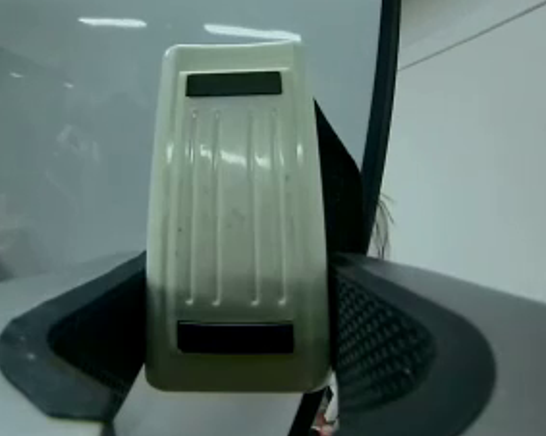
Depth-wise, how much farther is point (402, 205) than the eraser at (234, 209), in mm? 1444 mm
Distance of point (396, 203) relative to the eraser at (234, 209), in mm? 1640 mm
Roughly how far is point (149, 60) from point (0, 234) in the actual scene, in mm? 267 mm
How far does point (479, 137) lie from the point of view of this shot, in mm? 1080 mm
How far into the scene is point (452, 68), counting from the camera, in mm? 1179 mm
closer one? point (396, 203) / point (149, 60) point (149, 60)
